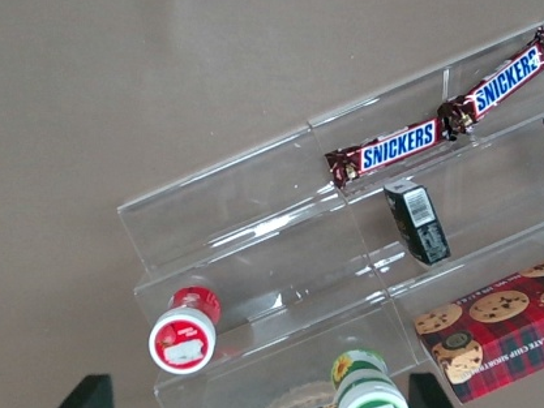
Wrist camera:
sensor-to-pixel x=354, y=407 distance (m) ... 0.343
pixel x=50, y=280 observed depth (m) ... 0.600
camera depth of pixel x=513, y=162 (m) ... 0.586
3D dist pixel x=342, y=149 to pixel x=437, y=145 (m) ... 0.101
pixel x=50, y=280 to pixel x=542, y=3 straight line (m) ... 0.631
